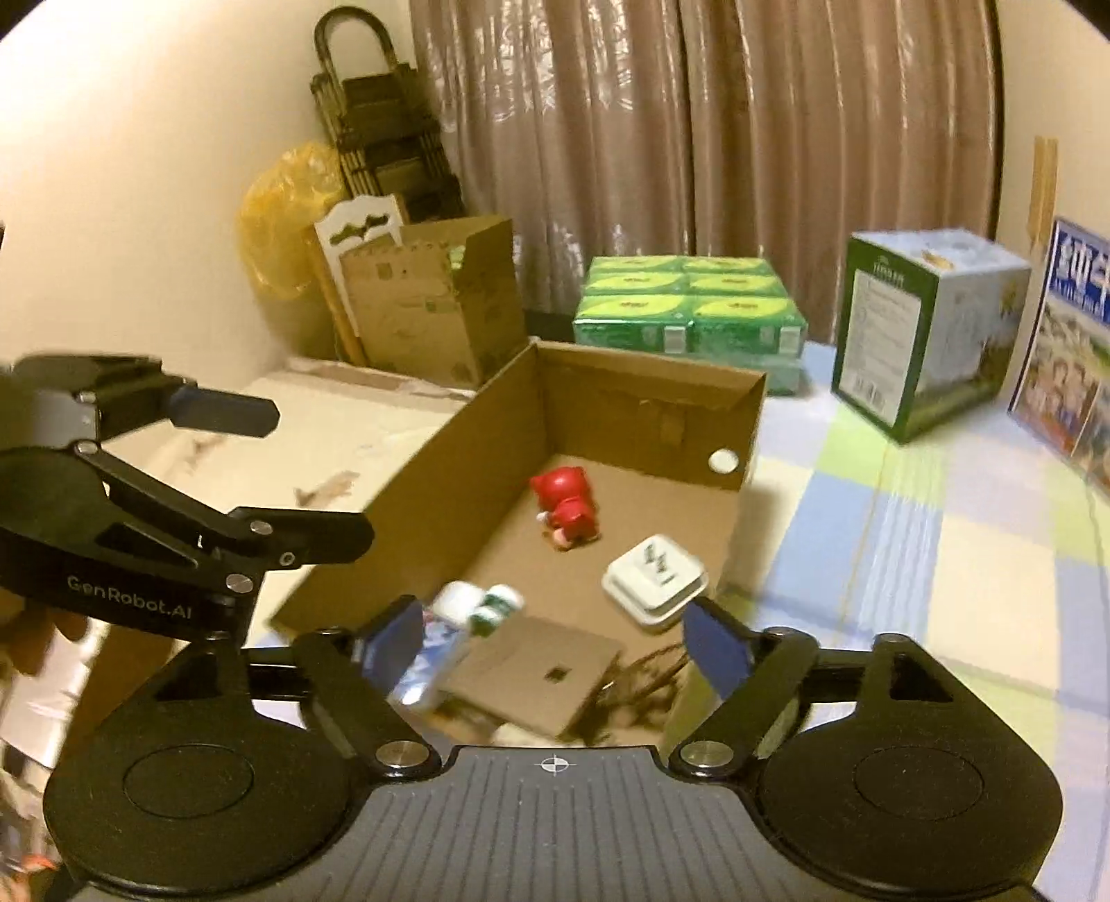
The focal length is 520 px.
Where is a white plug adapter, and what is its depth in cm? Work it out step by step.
Position in the image: (653, 581)
Opposite edges: (625, 610), (684, 551)
Size in pixels = √((684 − 625)² + (610 − 551)²) = 83 px
Actual size ≈ 6.1 cm
Depth = focal length × actual size / size in pixels = 520 × 6.1 / 83 = 38.2 cm
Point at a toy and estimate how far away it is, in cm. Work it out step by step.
Position in the image: (568, 512)
Opposite edges: (552, 470), (578, 543)
Size in pixels = √((578 − 552)² + (543 − 470)²) = 77 px
Actual size ≈ 6.5 cm
Depth = focal length × actual size / size in pixels = 520 × 6.5 / 77 = 43.9 cm
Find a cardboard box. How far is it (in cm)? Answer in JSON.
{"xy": [645, 421], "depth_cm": 45.5}
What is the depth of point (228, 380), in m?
1.40
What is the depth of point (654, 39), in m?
1.06
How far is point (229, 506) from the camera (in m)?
1.00
